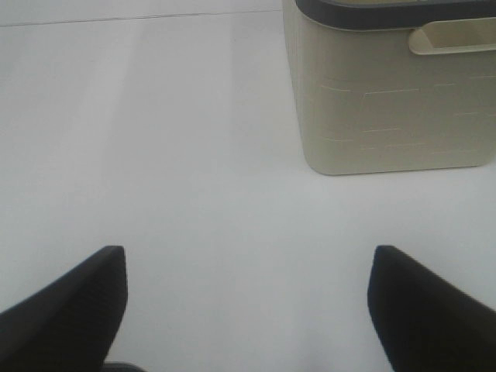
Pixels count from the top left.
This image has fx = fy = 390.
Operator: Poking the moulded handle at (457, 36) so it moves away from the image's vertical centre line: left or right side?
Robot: left
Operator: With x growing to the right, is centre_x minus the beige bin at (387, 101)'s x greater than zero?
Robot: no
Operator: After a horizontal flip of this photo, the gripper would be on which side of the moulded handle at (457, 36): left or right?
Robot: right
